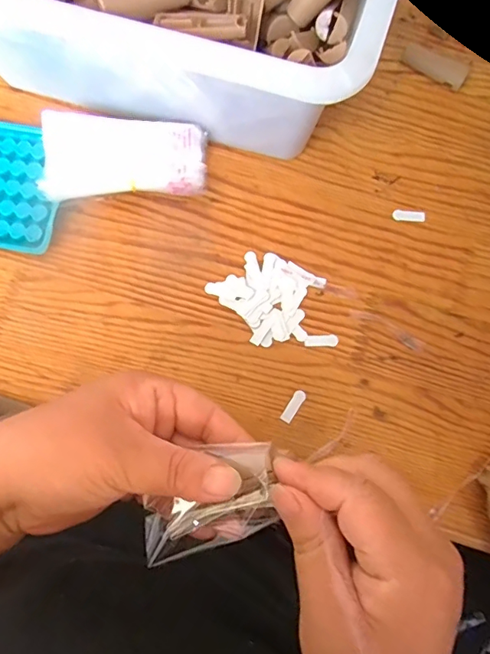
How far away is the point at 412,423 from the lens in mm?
320

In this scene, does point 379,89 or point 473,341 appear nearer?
point 473,341

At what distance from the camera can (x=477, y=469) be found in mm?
309

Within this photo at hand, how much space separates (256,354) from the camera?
32.9 cm

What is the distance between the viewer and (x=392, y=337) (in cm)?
33.1

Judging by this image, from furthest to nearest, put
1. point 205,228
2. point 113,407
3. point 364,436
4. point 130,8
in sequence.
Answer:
point 205,228
point 364,436
point 130,8
point 113,407

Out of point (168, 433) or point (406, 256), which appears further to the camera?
point (406, 256)

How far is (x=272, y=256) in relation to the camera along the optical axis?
34.1 cm

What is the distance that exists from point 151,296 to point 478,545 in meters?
0.262

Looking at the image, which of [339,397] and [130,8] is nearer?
[130,8]

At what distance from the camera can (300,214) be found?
0.350m

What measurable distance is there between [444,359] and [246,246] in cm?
15.6

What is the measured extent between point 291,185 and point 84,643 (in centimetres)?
29.6

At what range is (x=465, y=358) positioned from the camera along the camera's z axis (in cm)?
32.8

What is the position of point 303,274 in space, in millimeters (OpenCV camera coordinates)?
(41, -36, 339)

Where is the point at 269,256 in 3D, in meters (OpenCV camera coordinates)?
(0.017, -0.050, 0.341)

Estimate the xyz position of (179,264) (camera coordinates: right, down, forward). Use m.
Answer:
(-0.046, -0.044, 0.342)

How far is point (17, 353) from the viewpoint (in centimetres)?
32.9

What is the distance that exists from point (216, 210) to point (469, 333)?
0.642 ft

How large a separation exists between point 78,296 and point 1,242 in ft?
0.220

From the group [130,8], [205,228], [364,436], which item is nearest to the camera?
[130,8]

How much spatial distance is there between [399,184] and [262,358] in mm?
162

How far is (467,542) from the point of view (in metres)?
0.303
